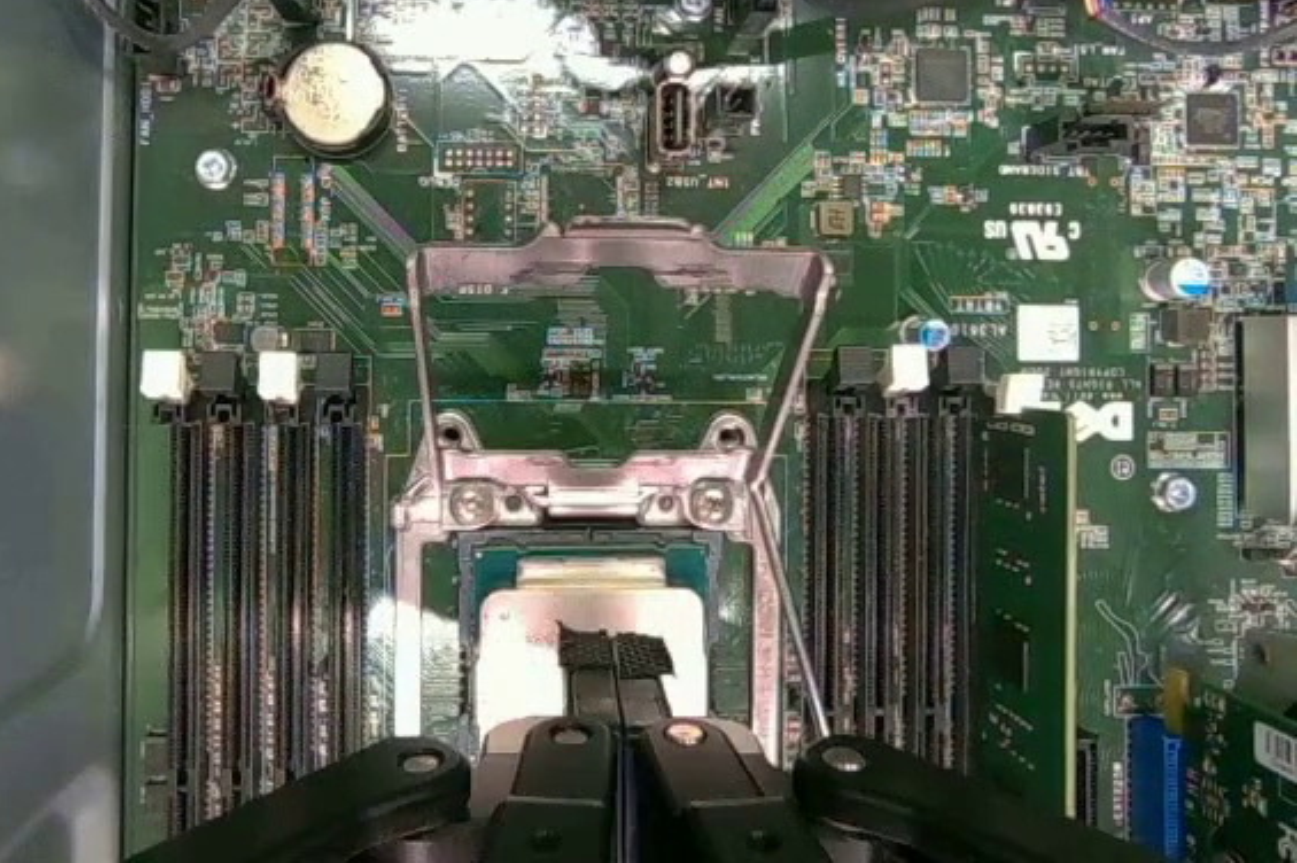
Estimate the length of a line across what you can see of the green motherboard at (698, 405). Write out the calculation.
Physical span ~ 22.5 cm
Edges: (133, 402), (1240, 409)
Span in pixels = sqrt((1240 - 133)**2 + (409 - 402)**2) = 1107 px
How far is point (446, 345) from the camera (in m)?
0.18
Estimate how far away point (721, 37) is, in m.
0.18
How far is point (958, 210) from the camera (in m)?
0.19
